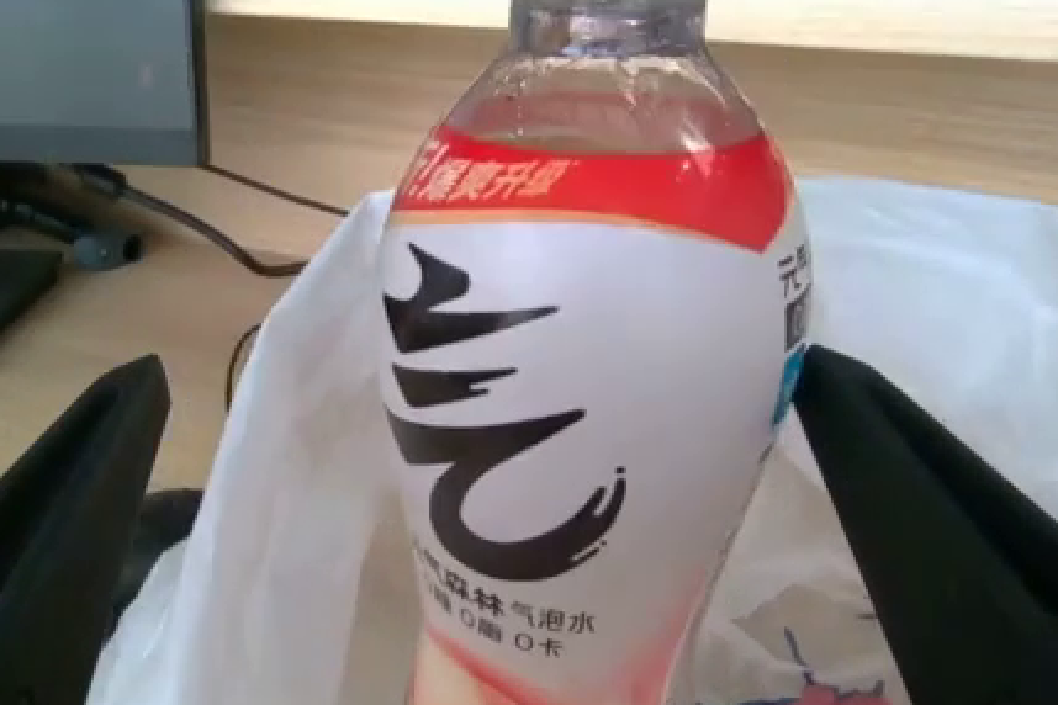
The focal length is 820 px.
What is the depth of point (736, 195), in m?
0.10
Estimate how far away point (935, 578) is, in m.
0.09
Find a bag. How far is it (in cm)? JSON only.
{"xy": [267, 634], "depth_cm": 17.3}
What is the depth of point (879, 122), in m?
0.36
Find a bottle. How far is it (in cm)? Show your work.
Location: (590, 462)
Edge pixels: (381, 391), (792, 391)
Size in pixels = 792 - 381 = 411 px
Physical size ~ 6.0 cm
Depth = focal length * physical size / size in pixels = 820 * 6.0 / 411 = 12.0 cm
